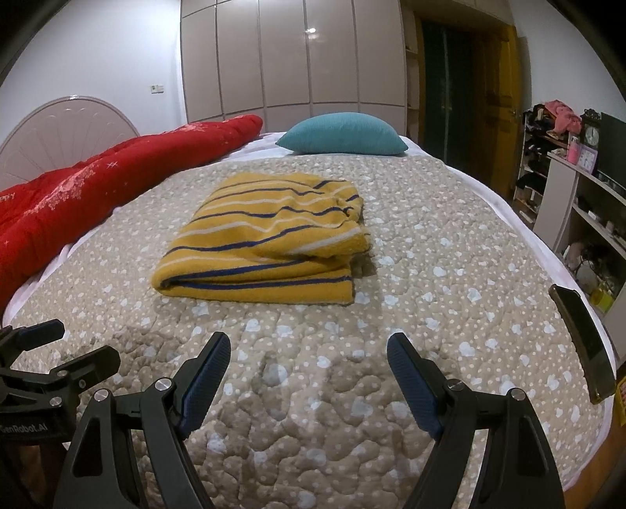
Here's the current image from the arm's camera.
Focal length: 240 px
Distance between the folded yellow striped garment seen at (266,242) and the spot at pixel (120,260) please
Round it.

28 centimeters

Which one is deeper in the image, the spot at pixel (273,342) or the spot at pixel (318,161)?

It's the spot at pixel (318,161).

does the camera sit more than 50 centimeters from the folded yellow striped garment seen at (266,242)
Yes or no?

No

Is the spot at pixel (144,347) less than 7 centimeters from the camera? Yes or no?

No

Looking at this photo, what's the depth of the spot at pixel (114,302)? Round it.

23 centimeters from the camera.

How far back from the lens is the spot at pixel (322,165)? Round it.

I'd say 56 centimeters.

